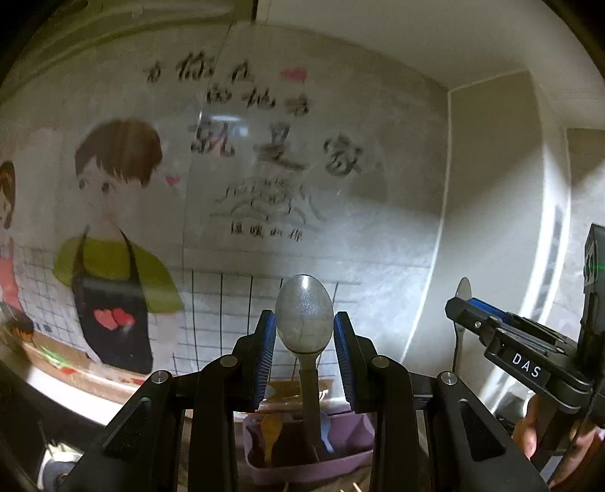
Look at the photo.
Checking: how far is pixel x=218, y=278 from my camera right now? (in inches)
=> 11.7
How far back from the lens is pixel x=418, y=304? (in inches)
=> 15.4
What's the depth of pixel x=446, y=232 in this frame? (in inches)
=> 13.7
